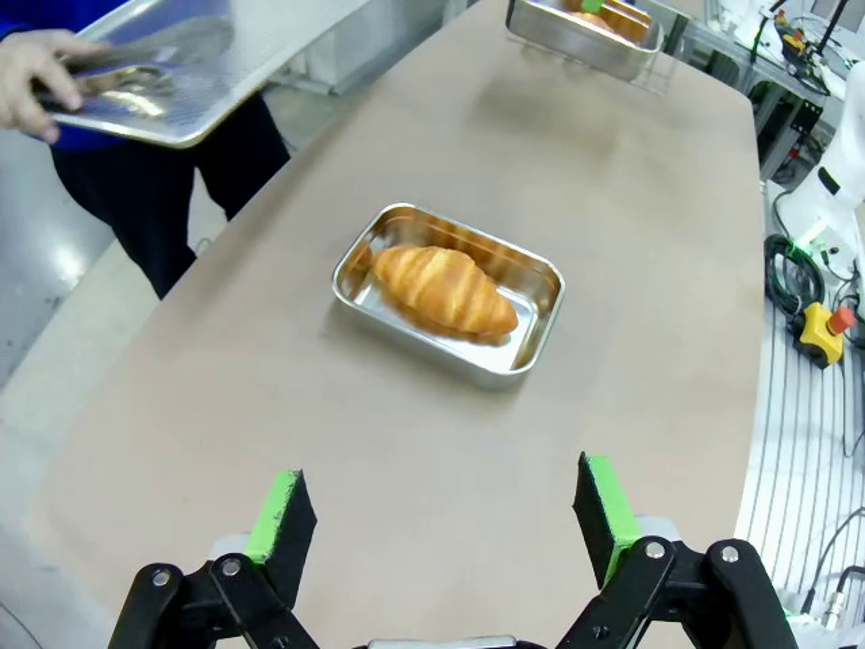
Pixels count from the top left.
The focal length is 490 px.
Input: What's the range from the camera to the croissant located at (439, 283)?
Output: About 429 mm
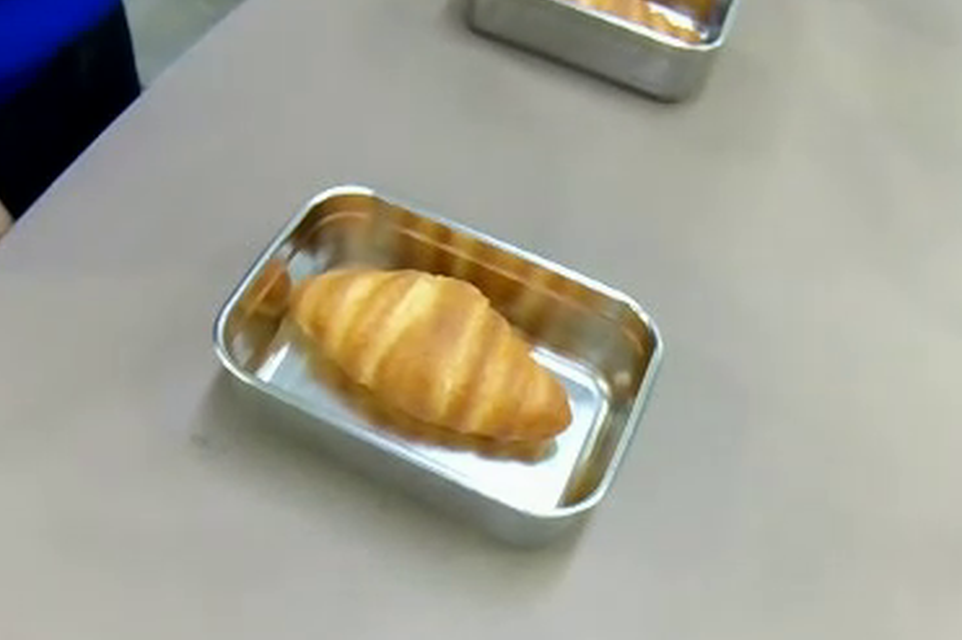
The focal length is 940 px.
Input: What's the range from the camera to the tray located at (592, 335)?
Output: About 452 mm
